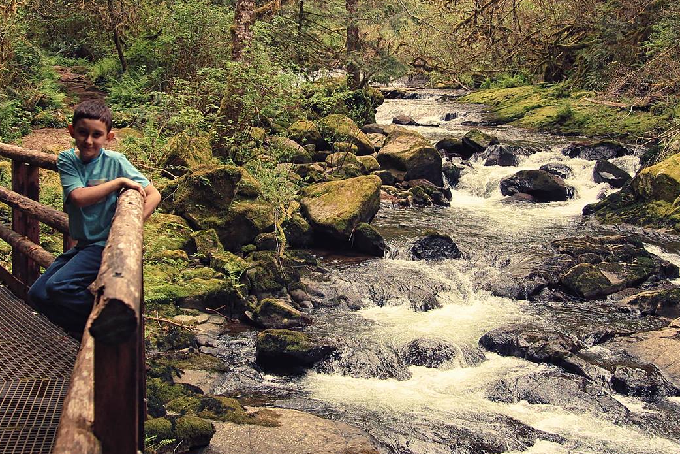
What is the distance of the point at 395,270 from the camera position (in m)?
12.1

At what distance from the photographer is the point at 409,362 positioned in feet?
30.1

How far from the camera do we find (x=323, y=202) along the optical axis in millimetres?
13288

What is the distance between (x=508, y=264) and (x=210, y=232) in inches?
185

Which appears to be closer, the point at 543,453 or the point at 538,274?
the point at 543,453

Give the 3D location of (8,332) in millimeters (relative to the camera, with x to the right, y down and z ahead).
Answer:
(-2314, 729, 5463)

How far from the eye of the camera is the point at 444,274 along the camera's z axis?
39.3ft

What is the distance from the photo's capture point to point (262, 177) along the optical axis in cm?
1215

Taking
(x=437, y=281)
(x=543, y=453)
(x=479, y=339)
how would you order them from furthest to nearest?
(x=437, y=281) > (x=479, y=339) > (x=543, y=453)

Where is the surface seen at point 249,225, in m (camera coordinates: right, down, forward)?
(-1.38, -0.03, 11.90)

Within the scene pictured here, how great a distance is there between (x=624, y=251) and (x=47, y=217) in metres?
9.89

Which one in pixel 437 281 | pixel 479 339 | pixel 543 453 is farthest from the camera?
pixel 437 281

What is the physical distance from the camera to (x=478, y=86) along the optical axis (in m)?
28.4

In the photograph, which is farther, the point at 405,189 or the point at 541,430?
the point at 405,189

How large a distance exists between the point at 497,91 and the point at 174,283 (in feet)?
62.1

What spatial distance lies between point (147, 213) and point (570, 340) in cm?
701

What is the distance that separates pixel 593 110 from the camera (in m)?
21.7

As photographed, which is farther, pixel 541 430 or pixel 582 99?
pixel 582 99

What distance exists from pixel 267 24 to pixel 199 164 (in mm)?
5616

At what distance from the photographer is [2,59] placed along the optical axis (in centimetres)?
1500

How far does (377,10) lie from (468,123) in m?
4.81

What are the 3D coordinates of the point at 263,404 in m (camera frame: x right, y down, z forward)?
(-0.76, 1.75, 7.86)

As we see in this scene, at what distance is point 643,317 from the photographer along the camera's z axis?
10.5m
